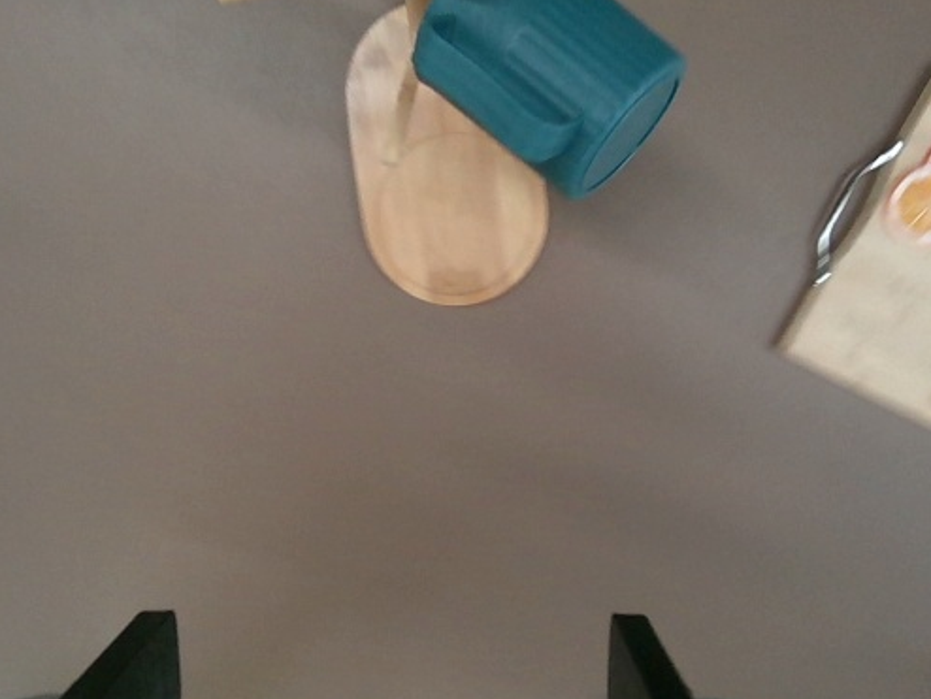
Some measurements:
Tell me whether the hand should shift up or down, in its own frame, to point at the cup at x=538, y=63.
Up
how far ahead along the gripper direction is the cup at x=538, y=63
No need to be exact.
0.14 meters
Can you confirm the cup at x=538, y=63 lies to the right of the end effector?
Yes
